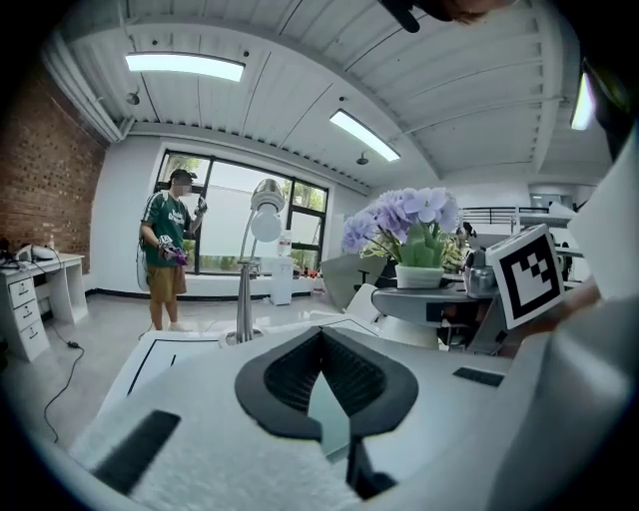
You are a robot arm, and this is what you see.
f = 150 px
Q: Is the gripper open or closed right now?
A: The gripper's jaws look partly open, with a gap between them.
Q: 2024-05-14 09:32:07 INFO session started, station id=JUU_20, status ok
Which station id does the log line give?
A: JUU_20
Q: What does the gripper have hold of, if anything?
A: Nothing that I can see.
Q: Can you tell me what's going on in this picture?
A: A wide-angle gripper camera looks across a bright white room with a desk lamp, a pot of purple flowers and a person in a green shirt standing near the windows.
Q: Say the depth of the surface at 433,316. Measure in meters.
A: 0.11 m.
